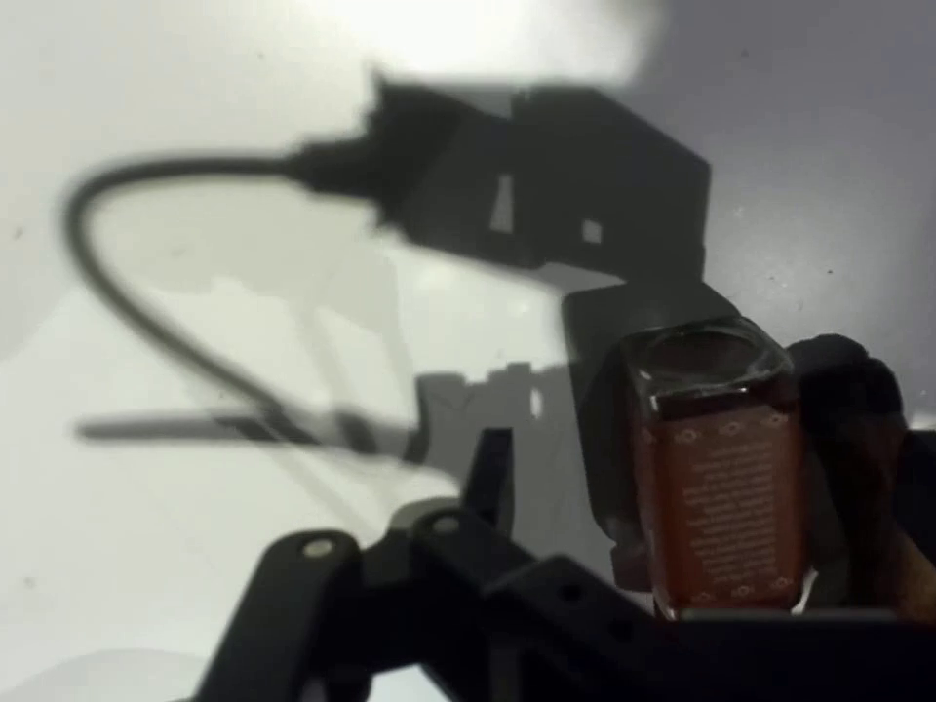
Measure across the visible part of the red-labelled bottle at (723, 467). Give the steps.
Physical size ~ 4.7 cm
Edges: (633, 481), (803, 456)
Apparent size = sqrt((803 - 633)**2 + (481 - 456)**2) = 172 px
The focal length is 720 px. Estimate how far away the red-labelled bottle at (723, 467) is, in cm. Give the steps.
Depth = focal length * physical size / apparent size = 720 * 4.7 / 172 = 19.7 cm
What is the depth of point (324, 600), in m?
0.096
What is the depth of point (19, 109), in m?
0.179
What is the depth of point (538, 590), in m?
0.092
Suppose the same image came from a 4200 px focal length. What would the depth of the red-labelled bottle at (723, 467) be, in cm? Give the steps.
Depth = focal length * physical size / apparent size = 4200 * 4.7 / 172 = 114.8 cm
